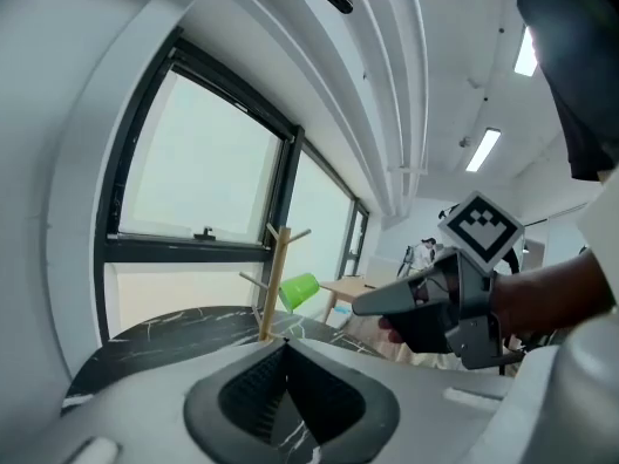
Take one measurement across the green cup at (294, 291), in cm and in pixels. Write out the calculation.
Real span ≈ 8.5 cm
Edge pixels: (280, 299), (317, 281)
Span in the image = sqrt((317 - 280)^2 + (299 - 281)^2) = 41 px
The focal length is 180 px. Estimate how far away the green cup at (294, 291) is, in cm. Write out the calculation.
Depth = focal length * real span / span in the image = 180 * 8.5 / 41 = 37.3 cm
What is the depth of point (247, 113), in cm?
77.0
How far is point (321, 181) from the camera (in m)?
1.662
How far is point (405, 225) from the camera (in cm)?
362.8
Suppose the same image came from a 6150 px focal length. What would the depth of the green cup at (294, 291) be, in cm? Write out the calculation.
Depth = focal length * real span / span in the image = 6150 * 8.5 / 41 = 1275.0 cm
